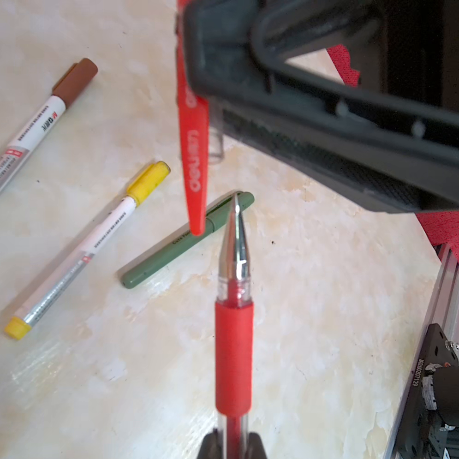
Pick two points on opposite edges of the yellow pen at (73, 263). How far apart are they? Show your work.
Actual span: about 14.2 cm
Opposite edges: (9, 335), (164, 162)
Apparent span = sqrt((164 - 9)^2 + (335 - 162)^2) = 232 px
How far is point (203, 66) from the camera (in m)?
0.060
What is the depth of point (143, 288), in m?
0.207
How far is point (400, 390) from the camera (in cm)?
35.6
